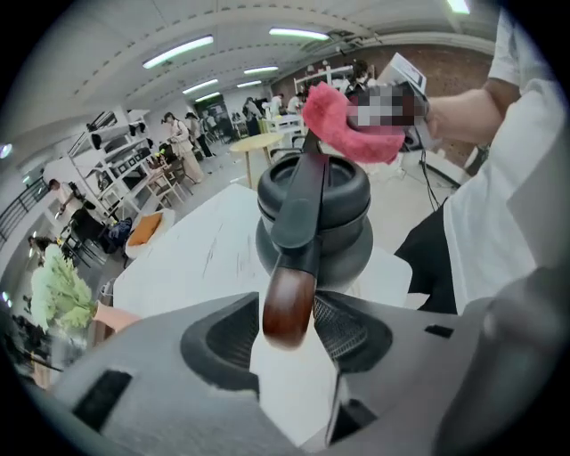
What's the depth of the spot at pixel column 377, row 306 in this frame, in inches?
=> ~2.4 inches
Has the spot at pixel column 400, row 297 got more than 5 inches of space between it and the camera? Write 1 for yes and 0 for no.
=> 1
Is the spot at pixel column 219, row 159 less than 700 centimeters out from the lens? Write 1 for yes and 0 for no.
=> 1
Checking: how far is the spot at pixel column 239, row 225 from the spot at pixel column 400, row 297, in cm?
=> ~44.1 centimeters
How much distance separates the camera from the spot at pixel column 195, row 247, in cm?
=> ~36.2 centimeters
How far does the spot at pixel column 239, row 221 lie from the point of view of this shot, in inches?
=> ~16.1 inches
